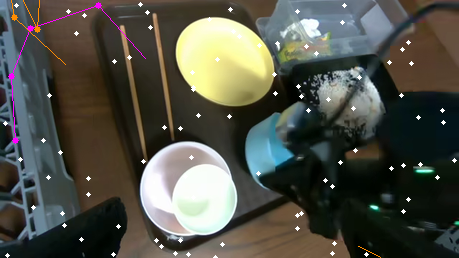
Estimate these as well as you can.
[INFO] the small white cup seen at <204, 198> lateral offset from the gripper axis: 3.0 cm left
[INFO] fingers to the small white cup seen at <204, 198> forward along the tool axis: 13.3 cm
